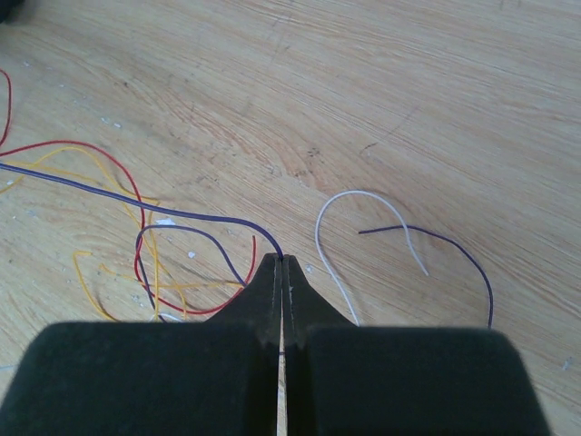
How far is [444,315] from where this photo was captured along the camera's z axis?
0.241 m

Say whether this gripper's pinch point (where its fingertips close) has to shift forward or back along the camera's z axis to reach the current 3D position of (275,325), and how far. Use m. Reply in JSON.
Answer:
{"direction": "back", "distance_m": 0.070}

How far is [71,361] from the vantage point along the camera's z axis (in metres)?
0.031

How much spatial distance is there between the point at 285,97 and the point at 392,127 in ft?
0.301

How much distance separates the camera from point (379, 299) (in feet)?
0.820

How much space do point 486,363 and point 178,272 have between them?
0.269 metres

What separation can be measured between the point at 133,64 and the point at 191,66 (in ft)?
0.190

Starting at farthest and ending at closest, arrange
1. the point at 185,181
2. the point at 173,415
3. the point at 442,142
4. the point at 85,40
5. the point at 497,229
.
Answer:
the point at 85,40, the point at 185,181, the point at 442,142, the point at 497,229, the point at 173,415

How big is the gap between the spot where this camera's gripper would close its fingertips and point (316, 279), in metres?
0.116

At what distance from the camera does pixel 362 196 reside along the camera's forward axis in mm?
269

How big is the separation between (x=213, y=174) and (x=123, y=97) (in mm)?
121

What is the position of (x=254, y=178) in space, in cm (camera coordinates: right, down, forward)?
(-3.0, -3.3, 28.6)

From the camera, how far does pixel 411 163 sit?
0.269 metres

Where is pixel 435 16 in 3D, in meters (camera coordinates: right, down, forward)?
(0.119, -0.170, 0.295)

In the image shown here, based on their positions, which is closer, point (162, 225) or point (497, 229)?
point (497, 229)

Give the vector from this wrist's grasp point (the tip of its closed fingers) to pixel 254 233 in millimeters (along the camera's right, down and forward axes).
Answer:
(-24, -7, 126)

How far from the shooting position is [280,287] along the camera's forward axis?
0.104 m

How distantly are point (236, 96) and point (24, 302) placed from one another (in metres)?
0.245

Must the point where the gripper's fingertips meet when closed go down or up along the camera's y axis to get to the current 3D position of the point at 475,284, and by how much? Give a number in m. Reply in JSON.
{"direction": "down", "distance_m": 0.026}

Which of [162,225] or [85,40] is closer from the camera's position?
[162,225]

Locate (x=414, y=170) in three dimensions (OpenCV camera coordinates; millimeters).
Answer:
(92, -37, 268)

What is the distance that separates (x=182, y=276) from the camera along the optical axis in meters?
0.276

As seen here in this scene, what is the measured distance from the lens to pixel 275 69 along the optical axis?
1.004 feet

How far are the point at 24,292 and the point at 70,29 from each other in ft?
0.842

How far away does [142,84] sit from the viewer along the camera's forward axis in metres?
0.323

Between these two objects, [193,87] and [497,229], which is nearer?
[497,229]

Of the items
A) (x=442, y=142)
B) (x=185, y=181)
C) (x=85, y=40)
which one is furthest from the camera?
(x=85, y=40)
